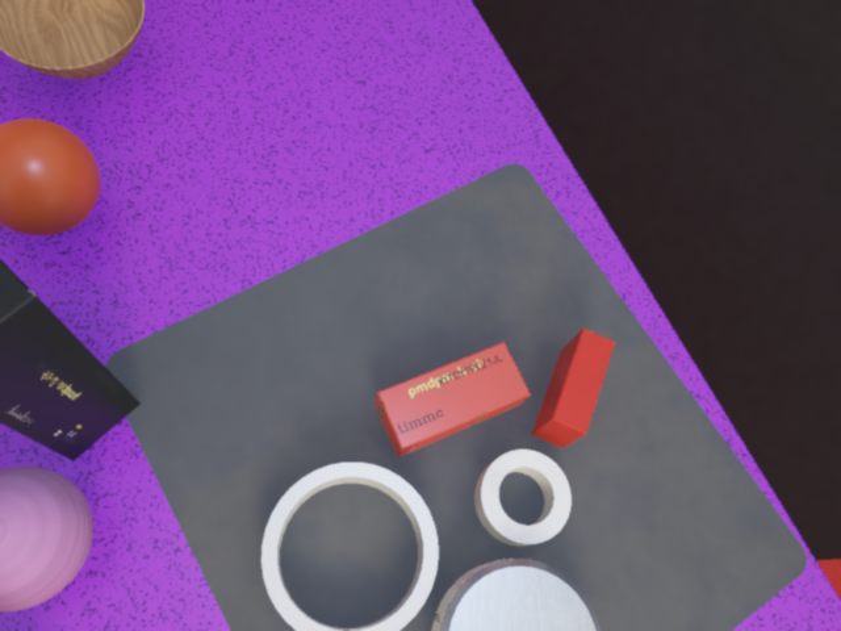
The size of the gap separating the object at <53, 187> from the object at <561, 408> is 29.2 centimetres.
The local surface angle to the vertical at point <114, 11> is 37°.
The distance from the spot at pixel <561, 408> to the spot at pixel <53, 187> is 30.4 centimetres.
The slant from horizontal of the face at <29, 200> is 54°.
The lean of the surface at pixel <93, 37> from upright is 90°.
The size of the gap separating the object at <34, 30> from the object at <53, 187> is 3.8 centimetres.
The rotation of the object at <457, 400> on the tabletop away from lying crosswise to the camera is 24°.
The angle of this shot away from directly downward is 22°.
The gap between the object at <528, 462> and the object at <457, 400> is 2.4 centimetres.
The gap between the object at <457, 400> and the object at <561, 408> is 1.3 centimetres.
